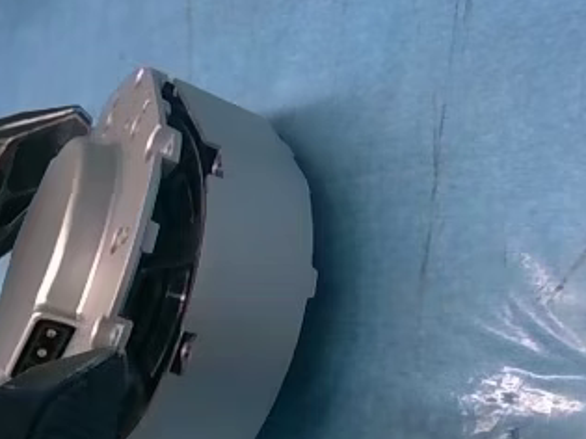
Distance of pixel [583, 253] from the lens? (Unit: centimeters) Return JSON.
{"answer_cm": 11.4}
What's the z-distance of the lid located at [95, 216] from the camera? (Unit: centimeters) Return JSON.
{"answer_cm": 13.6}
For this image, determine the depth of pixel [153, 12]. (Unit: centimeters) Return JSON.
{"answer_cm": 25.3}
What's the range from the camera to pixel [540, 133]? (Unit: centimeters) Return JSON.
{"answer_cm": 12.5}
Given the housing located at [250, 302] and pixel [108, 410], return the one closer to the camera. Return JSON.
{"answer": "pixel [108, 410]"}
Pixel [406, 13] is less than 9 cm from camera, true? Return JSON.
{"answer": false}
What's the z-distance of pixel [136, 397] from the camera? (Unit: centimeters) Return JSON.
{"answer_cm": 13.0}
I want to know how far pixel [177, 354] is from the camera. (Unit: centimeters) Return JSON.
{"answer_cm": 13.0}
